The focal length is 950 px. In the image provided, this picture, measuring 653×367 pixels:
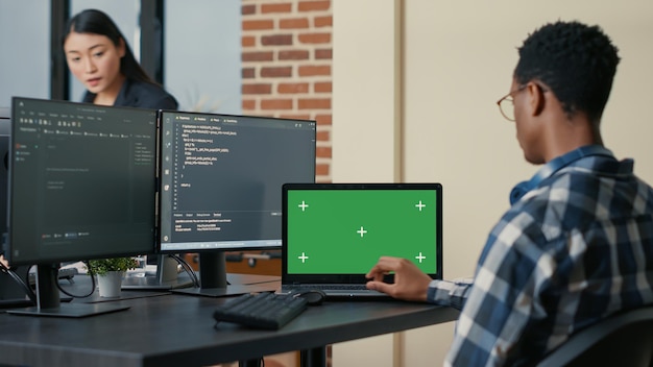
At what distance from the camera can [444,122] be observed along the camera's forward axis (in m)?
3.31

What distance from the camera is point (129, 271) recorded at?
272 centimetres

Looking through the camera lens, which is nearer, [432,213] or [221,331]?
[221,331]

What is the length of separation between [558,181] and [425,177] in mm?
1837

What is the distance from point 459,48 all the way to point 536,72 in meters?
1.66

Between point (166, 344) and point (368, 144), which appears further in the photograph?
point (368, 144)

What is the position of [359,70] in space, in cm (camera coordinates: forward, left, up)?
(343, -12, 41)

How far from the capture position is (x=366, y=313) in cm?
199

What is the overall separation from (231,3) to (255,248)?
234 centimetres

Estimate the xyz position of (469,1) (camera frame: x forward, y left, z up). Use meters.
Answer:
(3.27, -0.49, 0.62)

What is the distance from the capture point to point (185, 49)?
470 cm

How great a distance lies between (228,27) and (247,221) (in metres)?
2.27

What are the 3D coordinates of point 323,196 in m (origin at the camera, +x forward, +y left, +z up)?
(2.31, 0.01, -0.03)

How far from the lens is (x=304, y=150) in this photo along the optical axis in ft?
8.38

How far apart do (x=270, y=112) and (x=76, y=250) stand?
189cm

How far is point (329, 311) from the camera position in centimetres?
201

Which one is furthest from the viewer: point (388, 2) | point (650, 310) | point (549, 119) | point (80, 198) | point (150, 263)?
point (388, 2)

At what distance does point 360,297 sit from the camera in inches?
85.4

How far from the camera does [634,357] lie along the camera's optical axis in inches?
52.8

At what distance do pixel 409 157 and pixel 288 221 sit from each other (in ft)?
3.80

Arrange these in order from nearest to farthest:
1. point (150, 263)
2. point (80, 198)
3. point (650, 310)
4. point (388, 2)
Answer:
point (650, 310), point (80, 198), point (150, 263), point (388, 2)

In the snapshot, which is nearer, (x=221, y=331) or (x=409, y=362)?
(x=221, y=331)

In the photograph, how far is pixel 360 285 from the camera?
2279 mm
